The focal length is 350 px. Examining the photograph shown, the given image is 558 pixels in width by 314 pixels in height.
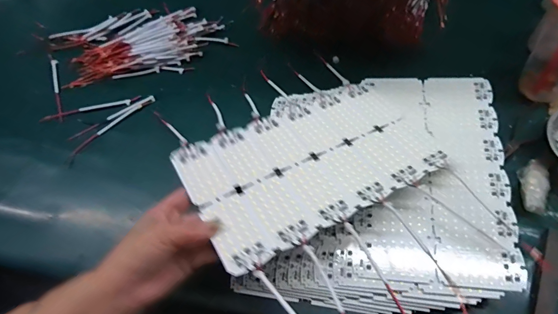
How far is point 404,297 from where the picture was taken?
36.9 centimetres

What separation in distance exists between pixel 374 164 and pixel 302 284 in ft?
0.54

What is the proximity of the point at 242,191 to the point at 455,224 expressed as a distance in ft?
0.81

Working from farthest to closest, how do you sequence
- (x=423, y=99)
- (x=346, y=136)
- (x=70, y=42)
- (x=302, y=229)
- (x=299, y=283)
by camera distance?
(x=70, y=42) → (x=423, y=99) → (x=346, y=136) → (x=299, y=283) → (x=302, y=229)

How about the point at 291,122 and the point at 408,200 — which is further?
the point at 291,122

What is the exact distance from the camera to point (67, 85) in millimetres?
585

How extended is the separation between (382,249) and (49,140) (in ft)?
1.62

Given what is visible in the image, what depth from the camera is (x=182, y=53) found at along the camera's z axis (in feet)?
1.97

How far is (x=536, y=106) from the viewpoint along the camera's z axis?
52.3cm

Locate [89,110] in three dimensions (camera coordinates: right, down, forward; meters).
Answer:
(-0.284, -0.069, 0.551)

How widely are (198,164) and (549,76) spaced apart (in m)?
0.51

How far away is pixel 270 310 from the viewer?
1.403 ft

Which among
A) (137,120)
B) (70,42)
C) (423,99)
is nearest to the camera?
(423,99)

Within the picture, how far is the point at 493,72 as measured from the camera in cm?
56.4

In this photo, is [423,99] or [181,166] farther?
[423,99]

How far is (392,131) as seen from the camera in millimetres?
453

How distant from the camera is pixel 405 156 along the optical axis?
0.42 meters

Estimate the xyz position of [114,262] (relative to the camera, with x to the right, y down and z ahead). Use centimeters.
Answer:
(-15.0, 9.7, 32.5)

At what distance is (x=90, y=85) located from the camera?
23.08 inches

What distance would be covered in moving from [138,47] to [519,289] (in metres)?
0.63

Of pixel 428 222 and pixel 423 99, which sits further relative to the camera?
pixel 423 99

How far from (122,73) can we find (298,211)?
39.9 cm

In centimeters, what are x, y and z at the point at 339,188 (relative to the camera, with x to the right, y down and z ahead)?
(6.8, 3.6, 38.7)
